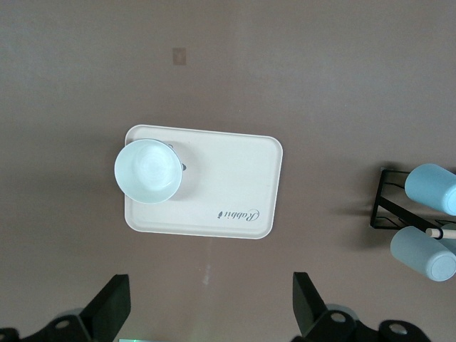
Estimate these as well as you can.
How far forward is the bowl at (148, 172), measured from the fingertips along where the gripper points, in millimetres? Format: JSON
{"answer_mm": 372}
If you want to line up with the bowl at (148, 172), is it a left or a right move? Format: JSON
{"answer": "left"}
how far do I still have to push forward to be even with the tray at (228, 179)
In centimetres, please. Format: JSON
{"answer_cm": 40.2}
